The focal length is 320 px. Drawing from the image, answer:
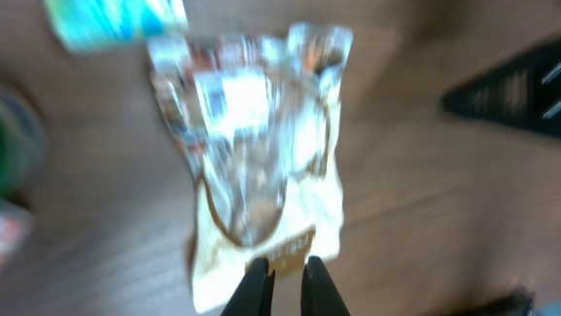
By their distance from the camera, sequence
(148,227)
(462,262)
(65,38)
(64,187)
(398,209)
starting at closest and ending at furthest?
(65,38), (64,187), (148,227), (398,209), (462,262)

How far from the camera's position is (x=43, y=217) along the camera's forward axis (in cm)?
21.4

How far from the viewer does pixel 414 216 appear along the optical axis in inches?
14.63

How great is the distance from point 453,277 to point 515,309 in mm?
152

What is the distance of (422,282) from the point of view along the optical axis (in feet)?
1.339

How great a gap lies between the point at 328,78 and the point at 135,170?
0.557 ft

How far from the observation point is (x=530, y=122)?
8.07 inches

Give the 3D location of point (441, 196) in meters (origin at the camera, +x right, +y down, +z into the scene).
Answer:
(0.195, 0.047, 0.384)

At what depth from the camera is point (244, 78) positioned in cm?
23.4

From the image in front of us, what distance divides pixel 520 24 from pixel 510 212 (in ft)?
0.828

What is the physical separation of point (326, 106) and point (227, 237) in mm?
141

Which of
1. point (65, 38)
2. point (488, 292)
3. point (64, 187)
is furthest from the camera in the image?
point (488, 292)

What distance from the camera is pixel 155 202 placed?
0.244 m

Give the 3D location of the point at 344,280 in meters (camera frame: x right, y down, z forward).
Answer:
(0.071, 0.136, 0.350)

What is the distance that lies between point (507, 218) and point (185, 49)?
0.481 metres

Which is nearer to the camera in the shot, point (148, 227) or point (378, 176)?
point (148, 227)

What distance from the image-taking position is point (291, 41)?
9.93 inches

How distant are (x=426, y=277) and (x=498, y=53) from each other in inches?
11.15

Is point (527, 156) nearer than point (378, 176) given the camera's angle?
No

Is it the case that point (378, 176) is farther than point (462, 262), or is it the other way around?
point (462, 262)

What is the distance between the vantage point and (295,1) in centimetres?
25.2

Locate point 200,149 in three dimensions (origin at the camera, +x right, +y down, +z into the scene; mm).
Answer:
(-61, -7, 240)

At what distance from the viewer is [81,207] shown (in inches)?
8.78
